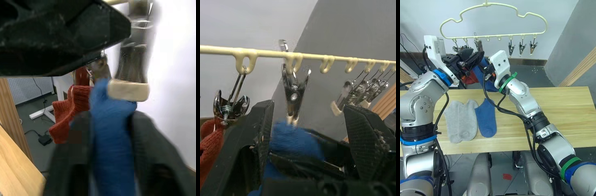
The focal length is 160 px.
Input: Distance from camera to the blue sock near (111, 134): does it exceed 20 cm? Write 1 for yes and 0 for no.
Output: 0
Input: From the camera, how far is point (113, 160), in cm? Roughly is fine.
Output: Close to 8 cm.
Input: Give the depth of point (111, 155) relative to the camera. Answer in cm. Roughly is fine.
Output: Its depth is about 8 cm.
